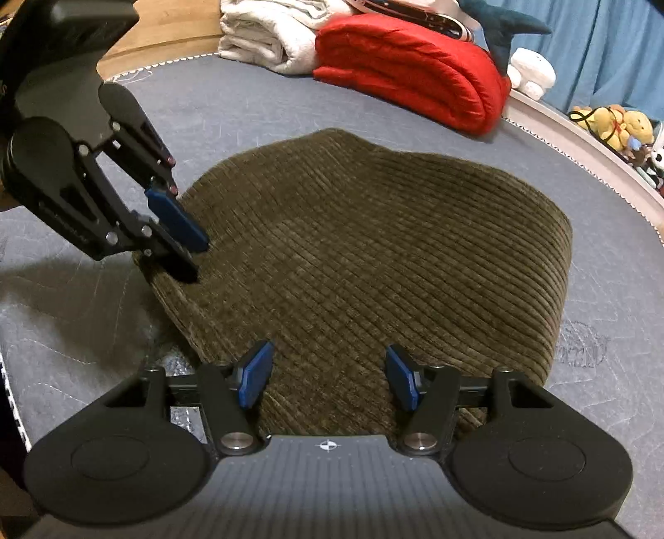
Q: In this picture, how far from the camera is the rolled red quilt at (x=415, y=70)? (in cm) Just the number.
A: 67.4
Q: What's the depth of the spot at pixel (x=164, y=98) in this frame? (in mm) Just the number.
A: 643
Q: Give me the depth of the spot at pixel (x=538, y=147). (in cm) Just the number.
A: 85.2
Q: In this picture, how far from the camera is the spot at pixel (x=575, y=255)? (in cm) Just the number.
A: 41.8
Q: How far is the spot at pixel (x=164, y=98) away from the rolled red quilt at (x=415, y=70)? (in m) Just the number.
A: 0.686
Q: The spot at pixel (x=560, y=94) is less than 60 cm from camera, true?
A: no
